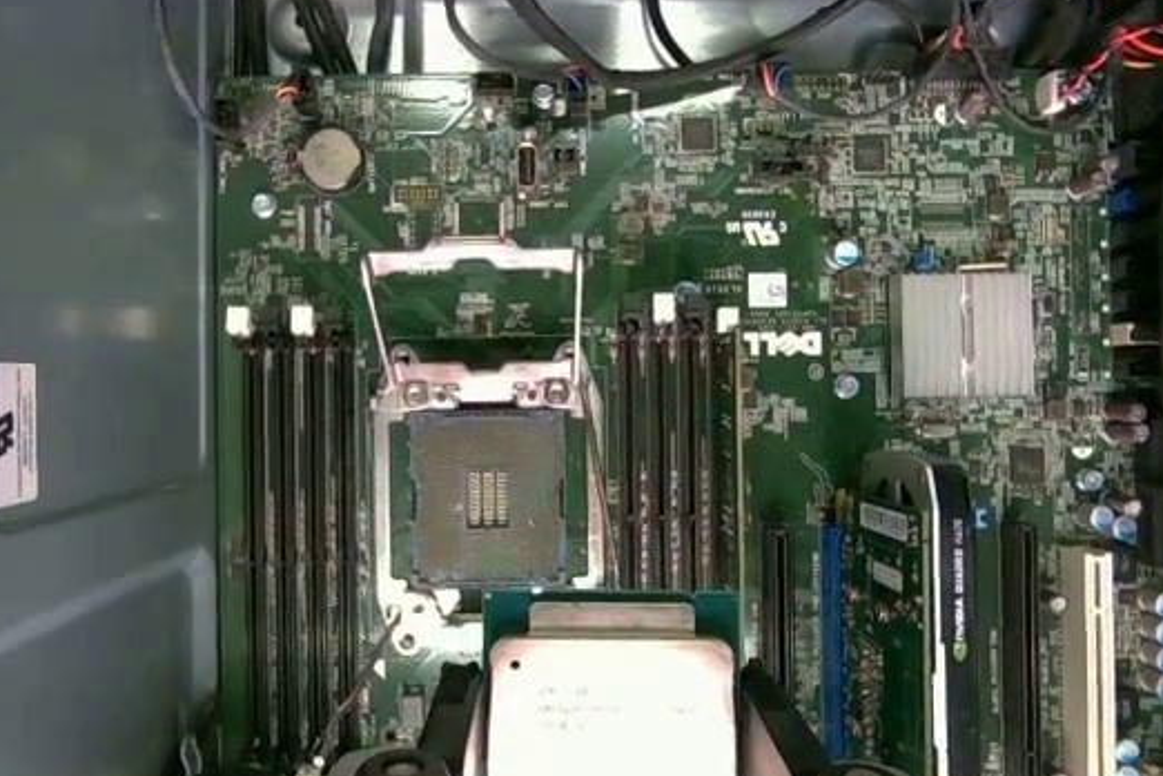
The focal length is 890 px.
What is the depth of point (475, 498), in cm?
29.0
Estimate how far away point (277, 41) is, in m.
0.312
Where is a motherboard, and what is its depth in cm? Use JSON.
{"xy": [709, 340], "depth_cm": 28.8}
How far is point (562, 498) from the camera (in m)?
0.291
